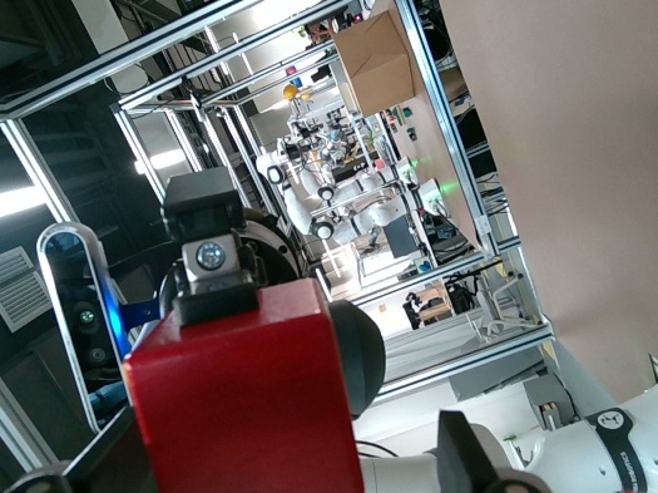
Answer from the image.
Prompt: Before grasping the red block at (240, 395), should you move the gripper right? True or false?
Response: false

